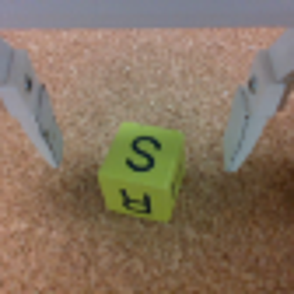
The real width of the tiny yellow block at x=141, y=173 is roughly 3.4 cm.
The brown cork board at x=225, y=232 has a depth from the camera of 18.5 cm.
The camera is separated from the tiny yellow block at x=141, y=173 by 16.8 cm.
